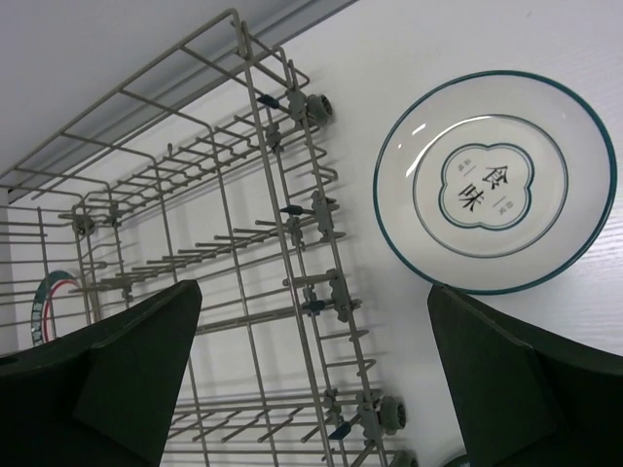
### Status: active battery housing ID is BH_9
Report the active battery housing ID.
The active battery housing ID is BH_9.

### camera-to-point at (x=121, y=270) minus camera-to-point at (x=485, y=394) in cm?
~50.4 centimeters

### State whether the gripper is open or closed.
The gripper is open.

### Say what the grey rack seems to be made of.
It seems to be made of coated metal wire.

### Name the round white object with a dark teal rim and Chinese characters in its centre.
A plate

